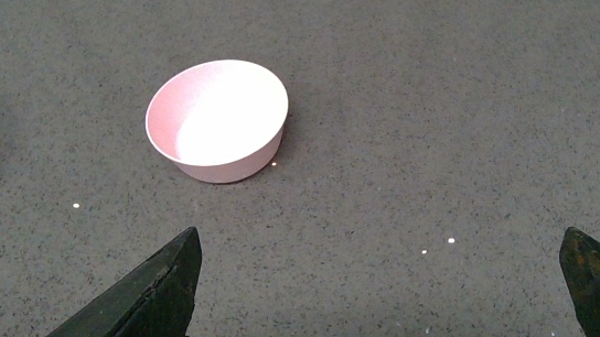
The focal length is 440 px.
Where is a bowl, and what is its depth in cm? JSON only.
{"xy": [216, 118], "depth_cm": 42.7}
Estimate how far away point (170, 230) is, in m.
0.352
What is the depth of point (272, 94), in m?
0.402
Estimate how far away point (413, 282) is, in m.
0.325
